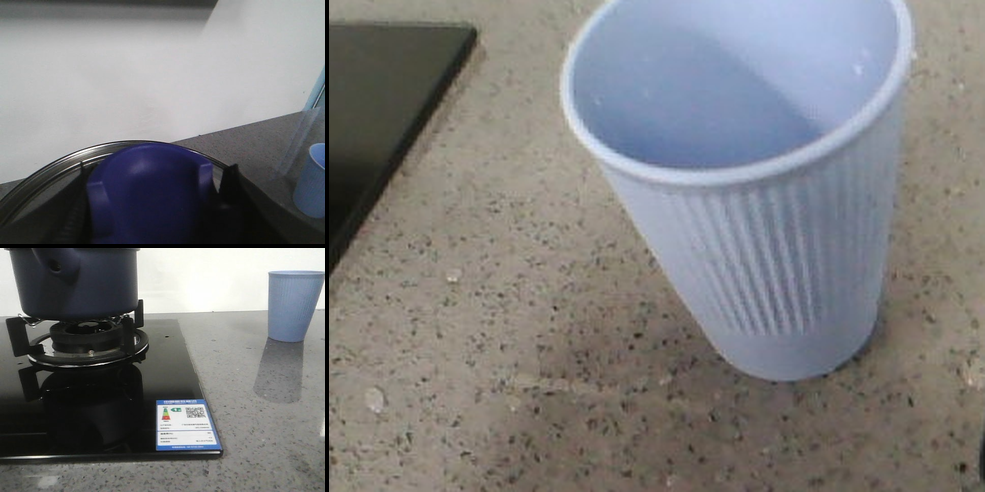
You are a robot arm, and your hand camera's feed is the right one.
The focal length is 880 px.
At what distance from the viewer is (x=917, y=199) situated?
0.979 feet

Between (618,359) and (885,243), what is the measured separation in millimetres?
98

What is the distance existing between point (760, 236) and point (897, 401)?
0.088 m

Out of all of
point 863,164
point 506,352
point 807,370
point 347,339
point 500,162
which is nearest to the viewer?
point 863,164

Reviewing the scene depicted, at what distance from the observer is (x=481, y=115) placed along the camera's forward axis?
1.261 feet

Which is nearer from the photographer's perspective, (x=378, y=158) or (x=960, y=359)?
(x=960, y=359)

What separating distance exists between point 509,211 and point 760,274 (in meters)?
0.158

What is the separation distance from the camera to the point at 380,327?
0.323 m

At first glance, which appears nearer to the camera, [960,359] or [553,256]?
[960,359]

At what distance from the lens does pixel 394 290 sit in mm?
332

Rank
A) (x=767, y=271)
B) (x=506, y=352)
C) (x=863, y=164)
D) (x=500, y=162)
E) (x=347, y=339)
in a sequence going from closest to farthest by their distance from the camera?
(x=863, y=164), (x=767, y=271), (x=506, y=352), (x=347, y=339), (x=500, y=162)

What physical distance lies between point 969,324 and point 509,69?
23.3 centimetres

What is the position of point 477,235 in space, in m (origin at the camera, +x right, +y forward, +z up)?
(-0.069, 0.339, 0.004)

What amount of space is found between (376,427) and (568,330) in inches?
2.70

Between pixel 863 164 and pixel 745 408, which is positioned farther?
pixel 745 408

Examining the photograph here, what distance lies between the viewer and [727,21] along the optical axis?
234 mm

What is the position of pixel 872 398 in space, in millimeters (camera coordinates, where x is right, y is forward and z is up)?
(62, 258, -44)

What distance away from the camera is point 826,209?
194 millimetres

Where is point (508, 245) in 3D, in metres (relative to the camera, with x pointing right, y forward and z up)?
(-0.056, 0.332, 0.000)

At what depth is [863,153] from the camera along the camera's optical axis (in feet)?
0.613

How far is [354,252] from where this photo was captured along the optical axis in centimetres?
34.9

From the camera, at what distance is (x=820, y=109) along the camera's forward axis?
0.788 feet

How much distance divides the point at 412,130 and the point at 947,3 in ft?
0.754
